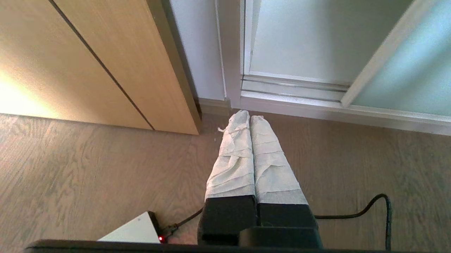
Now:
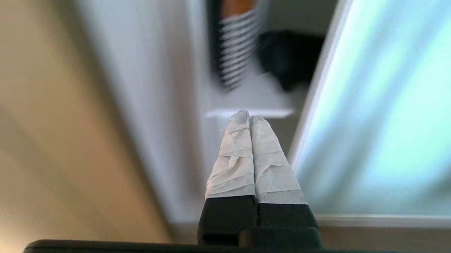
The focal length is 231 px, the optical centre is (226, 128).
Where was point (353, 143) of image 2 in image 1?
out of view
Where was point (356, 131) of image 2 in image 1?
out of view
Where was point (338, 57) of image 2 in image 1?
out of view
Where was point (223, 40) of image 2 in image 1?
out of view
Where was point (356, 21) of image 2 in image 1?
out of view
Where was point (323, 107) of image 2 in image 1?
out of view
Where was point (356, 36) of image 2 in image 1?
out of view
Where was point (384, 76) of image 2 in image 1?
out of view
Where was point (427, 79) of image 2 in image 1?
out of view
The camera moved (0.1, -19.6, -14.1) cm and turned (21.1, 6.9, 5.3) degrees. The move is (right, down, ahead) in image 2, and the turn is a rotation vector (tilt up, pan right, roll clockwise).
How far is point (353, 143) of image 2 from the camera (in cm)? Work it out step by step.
Same point in image 1: out of view, so can't triangulate
Depth ≈ 59.0 cm
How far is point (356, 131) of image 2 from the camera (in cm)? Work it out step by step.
Same point in image 1: out of view, so can't triangulate
Depth ≈ 56.2 cm
